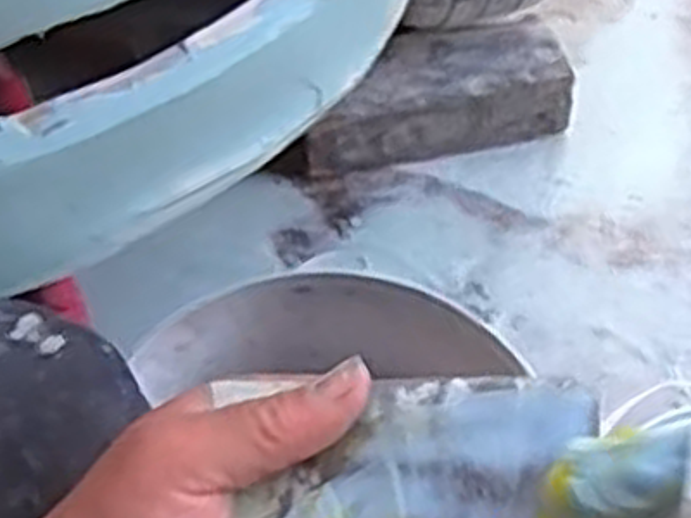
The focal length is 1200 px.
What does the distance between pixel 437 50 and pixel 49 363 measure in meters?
0.523

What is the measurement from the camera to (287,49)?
1.959 feet

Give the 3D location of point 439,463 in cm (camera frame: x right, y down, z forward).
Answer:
(3.0, 6.6, 38.9)

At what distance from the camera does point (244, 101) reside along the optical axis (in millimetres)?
605

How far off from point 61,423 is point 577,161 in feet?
1.947

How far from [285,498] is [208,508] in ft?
0.096

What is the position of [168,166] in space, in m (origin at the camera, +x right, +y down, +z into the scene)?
(-0.089, -0.047, 0.609)

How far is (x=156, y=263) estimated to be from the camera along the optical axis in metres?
0.952

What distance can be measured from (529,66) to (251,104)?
37.9cm

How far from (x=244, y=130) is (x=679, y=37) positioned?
546 mm

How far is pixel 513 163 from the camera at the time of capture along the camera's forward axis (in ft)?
3.235

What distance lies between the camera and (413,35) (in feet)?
3.100

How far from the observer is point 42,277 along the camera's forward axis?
0.631 meters

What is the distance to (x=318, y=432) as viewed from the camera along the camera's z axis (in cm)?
39.1

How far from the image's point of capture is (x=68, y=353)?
51.0 centimetres

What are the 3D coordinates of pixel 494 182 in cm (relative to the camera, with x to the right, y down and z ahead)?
(12.2, -6.3, 97.7)

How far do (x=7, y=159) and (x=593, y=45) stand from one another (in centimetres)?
62.2

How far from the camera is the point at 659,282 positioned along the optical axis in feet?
3.035
